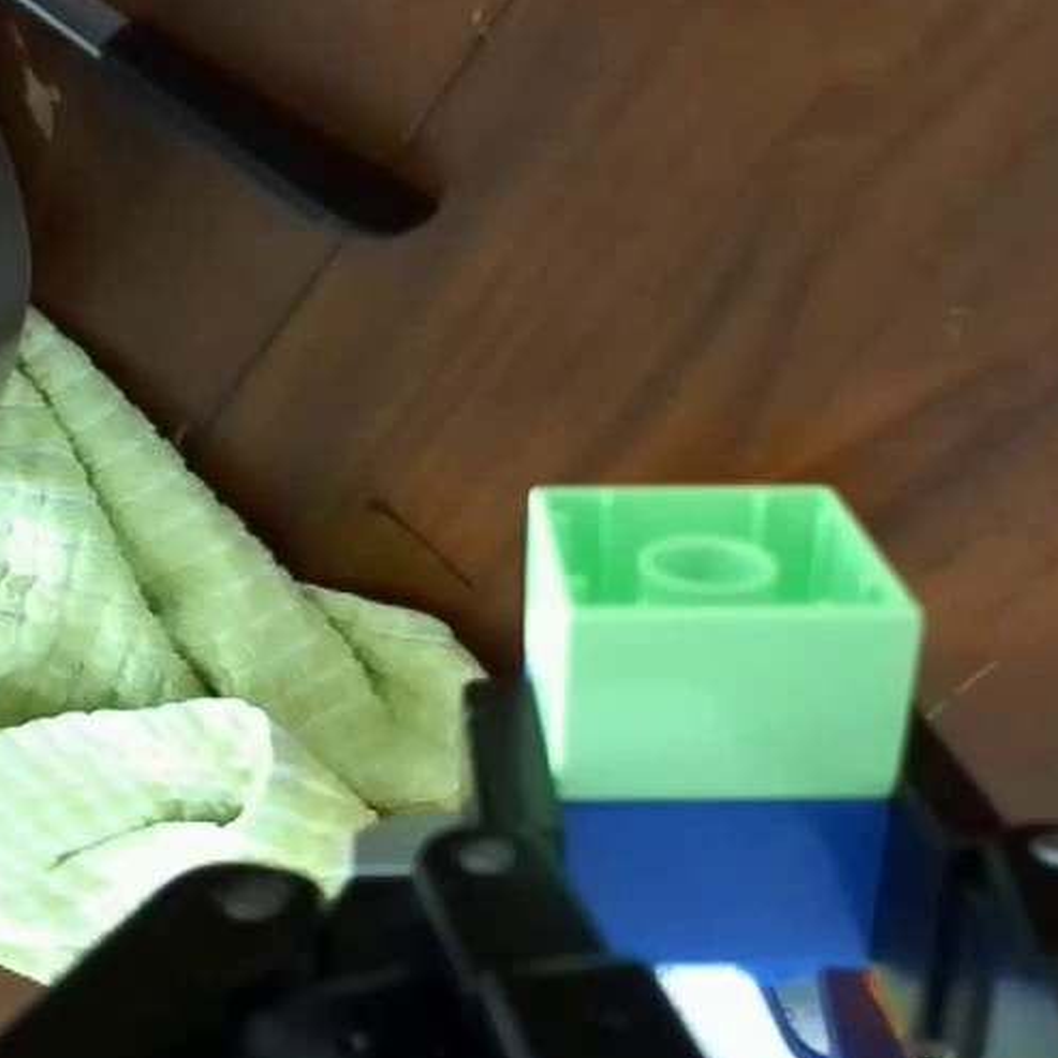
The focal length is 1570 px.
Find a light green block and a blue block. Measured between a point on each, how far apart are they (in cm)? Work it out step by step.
Light green block: pixel (722, 610), depth ≈ 14.4 cm
Blue block: pixel (711, 878), depth ≈ 15.0 cm
Gap in the image plane ≈ 2.6 cm
Depth gap = 15.0 - 14.4 = 0.6 cm
Total distance = √(gap in the image plane² + depth gap²) = √(2.6² + 0.6²) = 2.7 cm
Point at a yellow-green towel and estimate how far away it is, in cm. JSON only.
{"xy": [93, 713], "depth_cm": 37.9}
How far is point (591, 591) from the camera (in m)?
0.160
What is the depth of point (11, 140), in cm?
34.2
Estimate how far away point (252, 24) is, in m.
0.315
